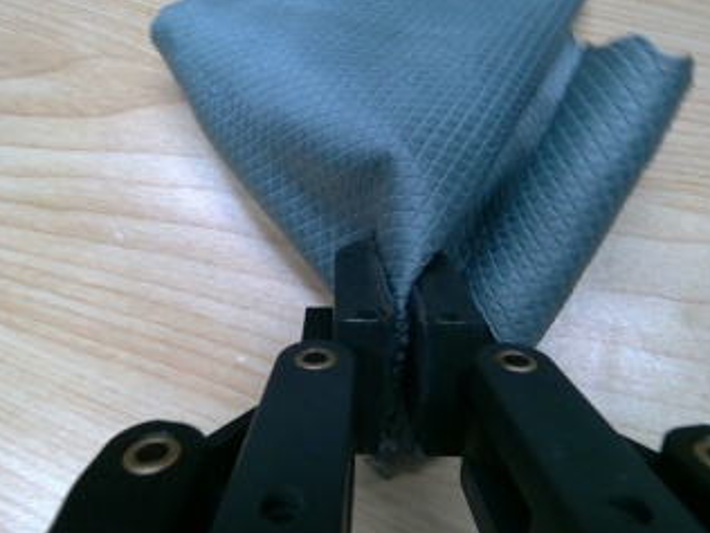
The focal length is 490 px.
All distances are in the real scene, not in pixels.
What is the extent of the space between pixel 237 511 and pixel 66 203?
0.383ft

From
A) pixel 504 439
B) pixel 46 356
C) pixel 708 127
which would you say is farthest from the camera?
pixel 708 127

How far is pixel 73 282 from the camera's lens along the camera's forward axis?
123 millimetres

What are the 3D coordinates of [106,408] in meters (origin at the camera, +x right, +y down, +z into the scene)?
(-0.057, 0.033, 0.111)

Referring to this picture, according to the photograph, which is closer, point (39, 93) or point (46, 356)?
point (46, 356)

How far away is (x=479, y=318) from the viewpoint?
0.249 feet

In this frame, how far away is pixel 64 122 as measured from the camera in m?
0.143

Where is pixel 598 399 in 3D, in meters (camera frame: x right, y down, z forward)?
(0.054, 0.030, 0.109)

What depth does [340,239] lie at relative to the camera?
0.323 feet

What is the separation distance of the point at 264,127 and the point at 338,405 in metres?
0.064

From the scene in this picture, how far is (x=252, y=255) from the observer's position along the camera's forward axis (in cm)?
12.5

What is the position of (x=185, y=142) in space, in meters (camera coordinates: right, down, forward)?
(-0.049, -0.035, 0.139)

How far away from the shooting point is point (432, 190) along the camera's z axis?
0.290ft

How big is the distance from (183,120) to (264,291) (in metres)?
0.060

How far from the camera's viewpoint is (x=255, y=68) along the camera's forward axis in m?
0.110

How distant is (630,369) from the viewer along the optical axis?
0.365ft

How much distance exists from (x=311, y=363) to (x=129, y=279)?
0.074 m

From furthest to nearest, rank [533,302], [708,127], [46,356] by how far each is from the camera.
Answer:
[708,127], [46,356], [533,302]

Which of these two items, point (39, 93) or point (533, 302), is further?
point (39, 93)

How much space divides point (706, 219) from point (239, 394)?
124 mm

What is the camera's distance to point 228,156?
0.370 ft
